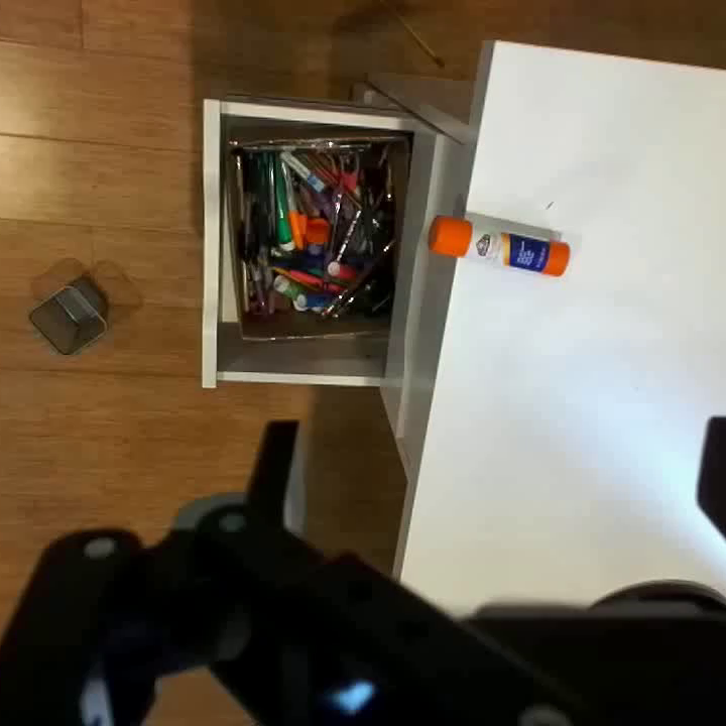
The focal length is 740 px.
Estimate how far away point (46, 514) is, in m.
1.490
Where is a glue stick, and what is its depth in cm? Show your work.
Position in the image: (461, 238)
Endpoints: (429, 232), (568, 259)
Size in pixels = sqrt((568 - 429)^2 + (259 - 232)^2) = 142 px
True size ≈ 10.5 cm
Distance = focal length * true size / size in pixels = 740 * 10.5 / 142 = 54.7 cm
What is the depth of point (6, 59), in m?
1.131
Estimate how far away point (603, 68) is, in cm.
51.6
